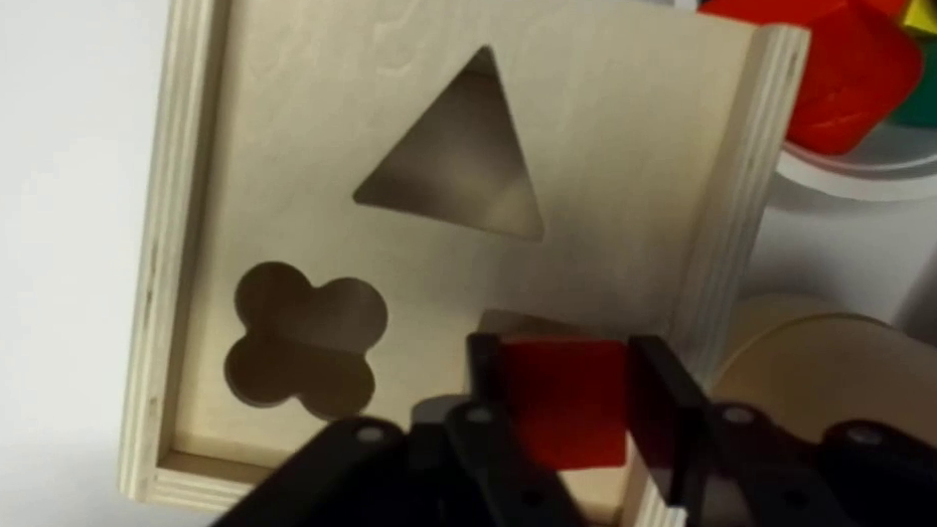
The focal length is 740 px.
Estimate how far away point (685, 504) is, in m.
0.135
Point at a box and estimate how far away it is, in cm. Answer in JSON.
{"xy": [620, 108], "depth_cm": 17.7}
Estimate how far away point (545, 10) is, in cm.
17.2
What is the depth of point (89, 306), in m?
0.326
